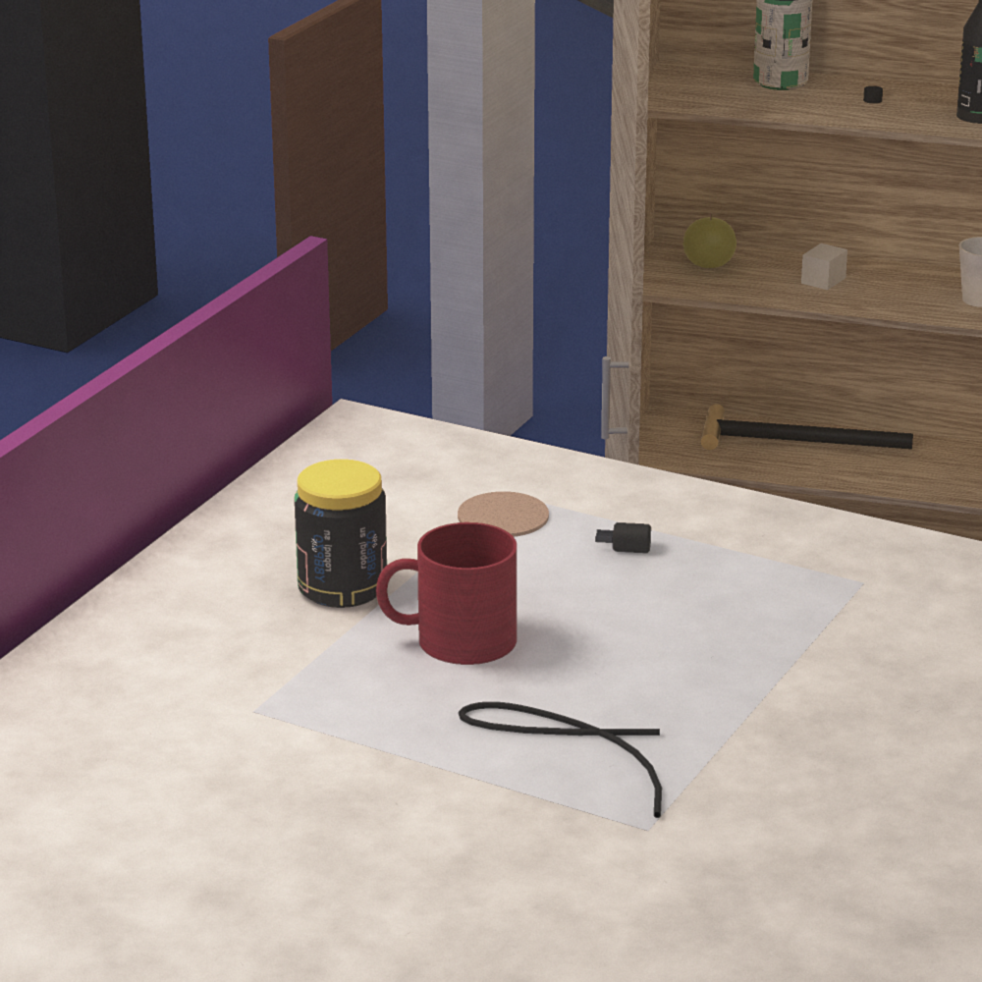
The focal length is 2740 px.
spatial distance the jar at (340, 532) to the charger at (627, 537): 0.3 m
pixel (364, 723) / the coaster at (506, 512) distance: 0.4 m
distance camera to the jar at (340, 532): 2.4 m
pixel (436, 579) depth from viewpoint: 2.4 m
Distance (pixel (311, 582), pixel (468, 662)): 0.2 m
